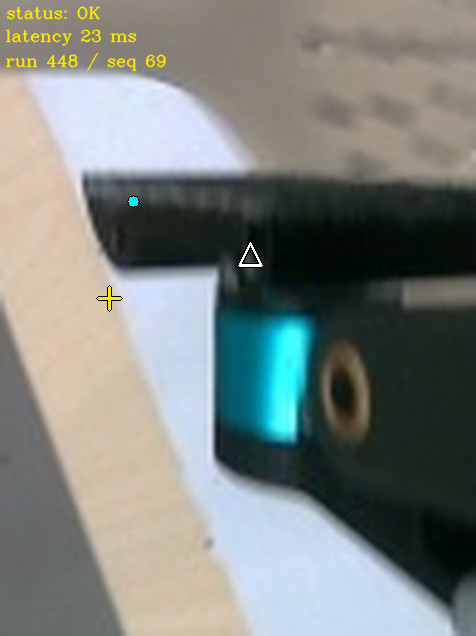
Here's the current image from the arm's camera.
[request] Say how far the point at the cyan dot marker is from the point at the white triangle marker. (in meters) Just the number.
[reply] 0.018
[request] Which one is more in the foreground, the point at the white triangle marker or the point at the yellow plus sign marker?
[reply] point at the white triangle marker
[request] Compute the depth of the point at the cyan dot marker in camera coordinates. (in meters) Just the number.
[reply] 0.094
